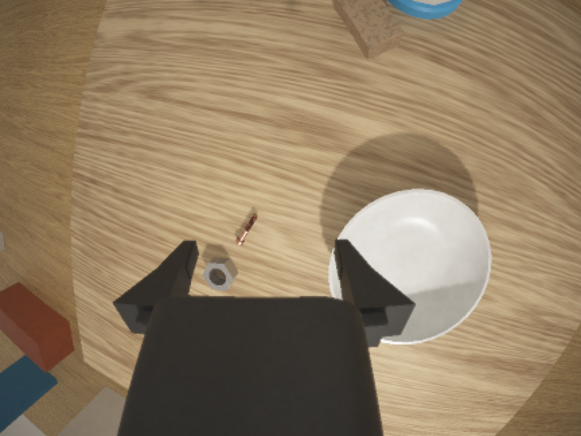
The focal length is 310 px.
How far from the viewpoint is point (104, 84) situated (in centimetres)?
31.1

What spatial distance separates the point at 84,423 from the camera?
1.268 meters

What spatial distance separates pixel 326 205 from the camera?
0.294 m

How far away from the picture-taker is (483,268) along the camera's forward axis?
9.50 inches

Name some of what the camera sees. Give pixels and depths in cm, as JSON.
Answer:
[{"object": "bowl", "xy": [422, 257], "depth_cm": 28.3}, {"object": "box", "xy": [366, 18], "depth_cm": 20.9}, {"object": "nut", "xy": [215, 279], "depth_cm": 33.1}, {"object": "bolt", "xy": [246, 230], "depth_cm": 31.0}]

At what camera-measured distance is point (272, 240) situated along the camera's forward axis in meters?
0.314

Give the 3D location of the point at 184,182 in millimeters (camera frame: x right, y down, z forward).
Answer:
(-115, -39, 318)

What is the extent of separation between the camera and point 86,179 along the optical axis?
34.9cm

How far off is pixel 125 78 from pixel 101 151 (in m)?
0.098

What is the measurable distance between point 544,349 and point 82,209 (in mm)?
661

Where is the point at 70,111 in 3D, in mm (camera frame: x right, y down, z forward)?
(-1070, -521, 1152)

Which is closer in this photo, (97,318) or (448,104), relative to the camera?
(448,104)

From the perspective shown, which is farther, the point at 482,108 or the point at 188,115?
the point at 188,115

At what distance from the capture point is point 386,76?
0.253 m

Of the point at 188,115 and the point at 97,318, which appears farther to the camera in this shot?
the point at 97,318

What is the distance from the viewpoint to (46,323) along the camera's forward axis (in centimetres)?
140.6

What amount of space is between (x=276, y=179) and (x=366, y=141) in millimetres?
94

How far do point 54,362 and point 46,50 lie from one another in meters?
1.884
